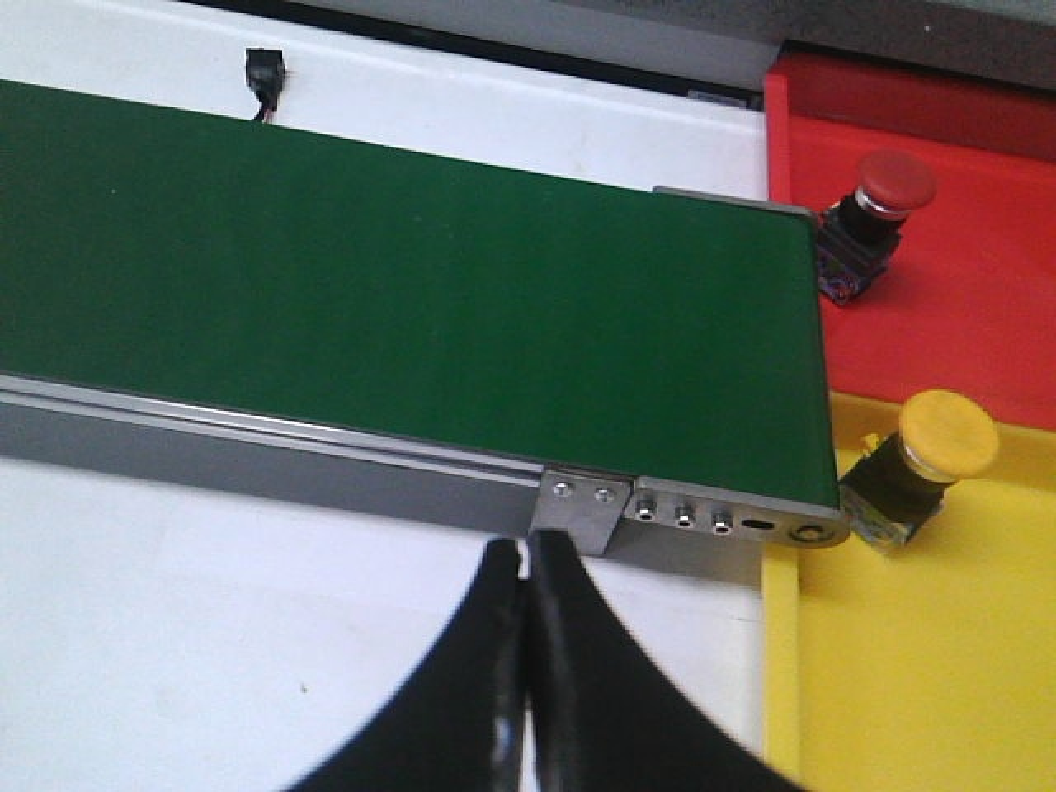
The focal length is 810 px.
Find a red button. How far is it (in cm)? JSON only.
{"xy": [896, 180], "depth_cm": 38.5}
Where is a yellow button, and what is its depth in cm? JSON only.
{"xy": [947, 433], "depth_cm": 30.9}
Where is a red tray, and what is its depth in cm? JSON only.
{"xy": [959, 317], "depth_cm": 44.4}
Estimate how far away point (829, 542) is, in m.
0.304
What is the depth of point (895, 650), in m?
0.336
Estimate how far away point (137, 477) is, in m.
0.348
